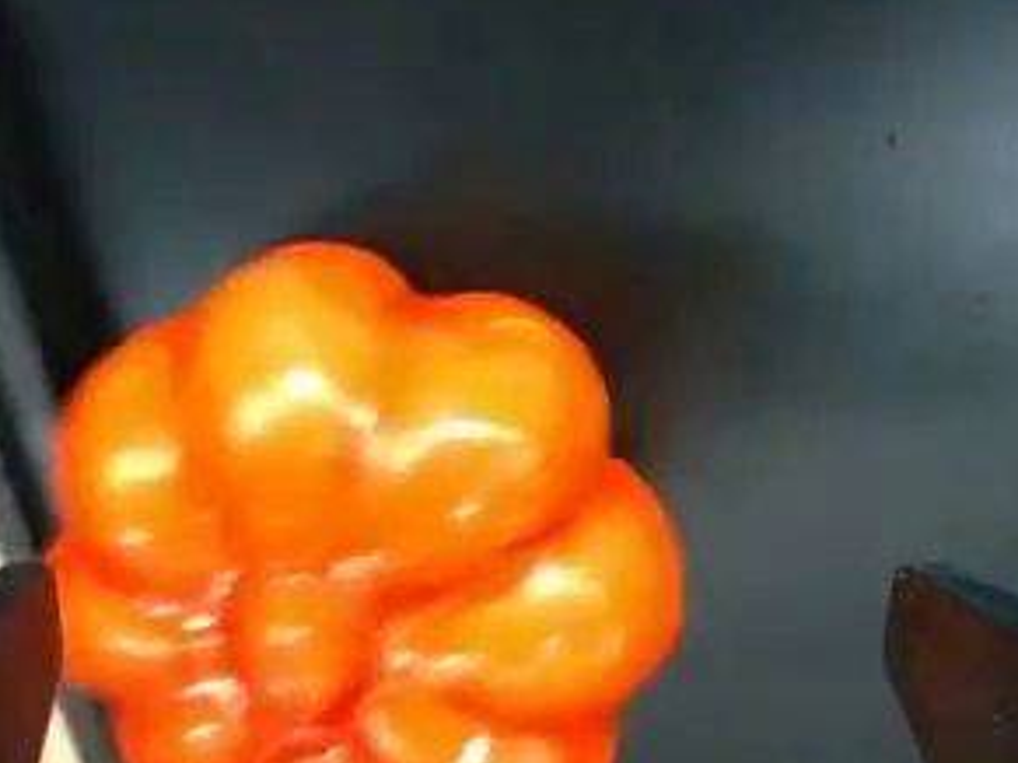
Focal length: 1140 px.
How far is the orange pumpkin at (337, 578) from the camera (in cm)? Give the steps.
Actual size ≈ 6.7 cm
Opposite edges: (99, 692), (608, 450)
Size in the image = √((608 - 99)² + (692 - 450)²) = 564 px
Depth = focal length · actual size / size in the image = 1140 · 6.7 / 564 = 13.5 cm
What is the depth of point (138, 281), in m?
0.174
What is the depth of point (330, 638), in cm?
12.6
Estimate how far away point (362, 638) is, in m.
0.127
